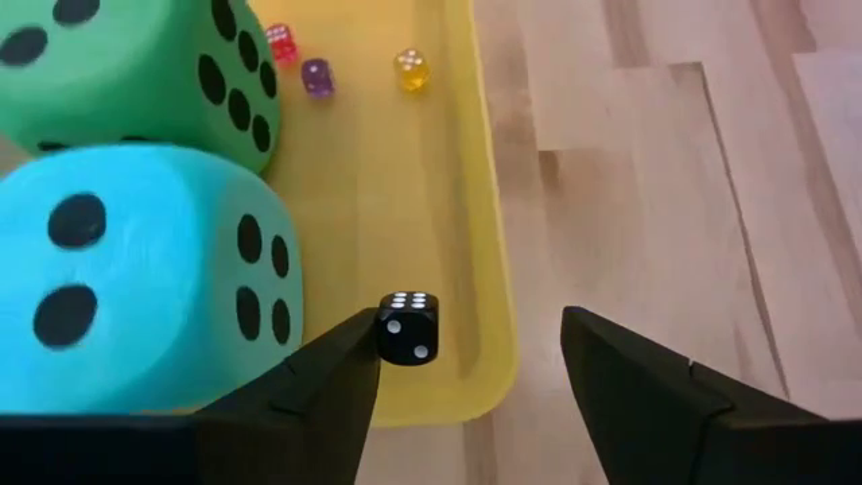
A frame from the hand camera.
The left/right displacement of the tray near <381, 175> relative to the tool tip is 4 cm to the left.
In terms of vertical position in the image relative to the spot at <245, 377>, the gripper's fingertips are further up.
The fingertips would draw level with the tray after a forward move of 11 cm.
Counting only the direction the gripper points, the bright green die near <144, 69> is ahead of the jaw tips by 6 cm.
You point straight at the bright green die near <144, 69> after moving 11 cm to the left and 6 cm up.
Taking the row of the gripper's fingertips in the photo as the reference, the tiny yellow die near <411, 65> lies above it.
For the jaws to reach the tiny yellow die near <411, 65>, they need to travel 2 cm to the left, 7 cm up and 14 cm forward.
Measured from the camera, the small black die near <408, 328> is 10 cm away.
